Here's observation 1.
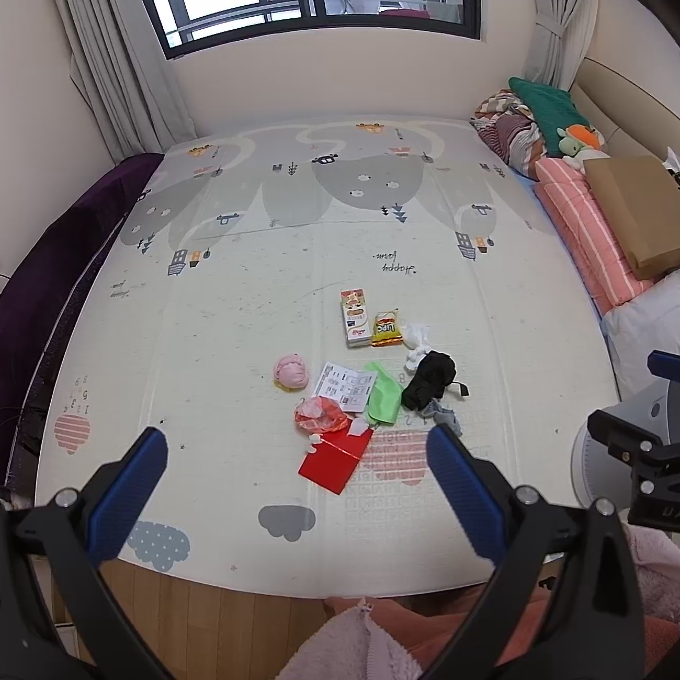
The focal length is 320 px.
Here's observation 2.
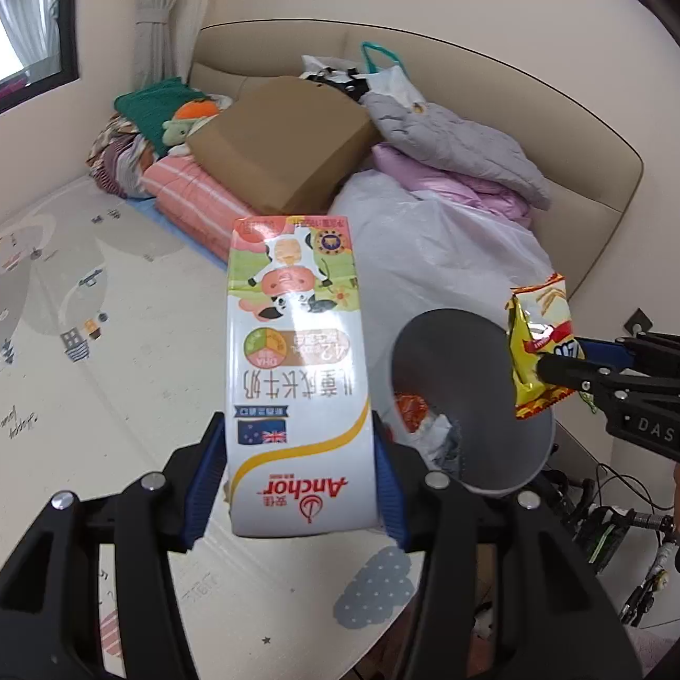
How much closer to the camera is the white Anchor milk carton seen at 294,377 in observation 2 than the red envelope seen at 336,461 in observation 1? 432 mm
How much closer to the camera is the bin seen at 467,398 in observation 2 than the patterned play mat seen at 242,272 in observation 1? 383 mm
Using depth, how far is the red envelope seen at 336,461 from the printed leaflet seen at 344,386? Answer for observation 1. ~161 mm
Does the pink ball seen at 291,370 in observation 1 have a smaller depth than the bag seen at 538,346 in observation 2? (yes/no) no
